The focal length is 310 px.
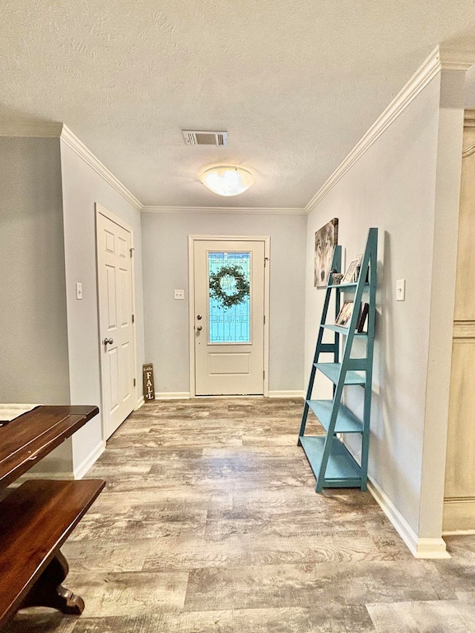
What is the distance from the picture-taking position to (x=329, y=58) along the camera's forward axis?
54.0 inches

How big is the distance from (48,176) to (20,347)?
111 cm

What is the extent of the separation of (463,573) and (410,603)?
0.35 m

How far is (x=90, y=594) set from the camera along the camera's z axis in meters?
1.31

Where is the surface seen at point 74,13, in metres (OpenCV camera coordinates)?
(-0.61, -1.13, 1.18)

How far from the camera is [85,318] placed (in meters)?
2.30

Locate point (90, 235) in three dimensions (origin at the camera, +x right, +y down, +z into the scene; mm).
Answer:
(-1113, -616, 2388)

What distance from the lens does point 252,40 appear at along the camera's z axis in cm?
128

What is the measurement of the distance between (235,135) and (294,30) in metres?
0.84

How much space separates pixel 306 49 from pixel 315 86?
25 centimetres

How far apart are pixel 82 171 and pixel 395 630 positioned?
3.02m

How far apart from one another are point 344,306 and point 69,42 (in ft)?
6.87

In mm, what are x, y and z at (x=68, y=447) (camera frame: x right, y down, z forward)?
(-1109, 863, 2073)

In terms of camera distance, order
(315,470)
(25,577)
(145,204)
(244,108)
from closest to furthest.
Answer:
1. (25,577)
2. (244,108)
3. (315,470)
4. (145,204)

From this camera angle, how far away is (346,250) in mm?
2432

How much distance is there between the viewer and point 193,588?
1327 mm

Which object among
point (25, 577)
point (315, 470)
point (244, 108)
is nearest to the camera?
point (25, 577)

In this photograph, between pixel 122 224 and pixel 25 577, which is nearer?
pixel 25 577

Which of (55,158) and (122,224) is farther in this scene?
(122,224)

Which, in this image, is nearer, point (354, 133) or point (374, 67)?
point (374, 67)

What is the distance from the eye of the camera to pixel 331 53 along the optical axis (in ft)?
4.40

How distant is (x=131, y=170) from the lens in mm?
2622

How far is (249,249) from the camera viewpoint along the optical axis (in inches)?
146
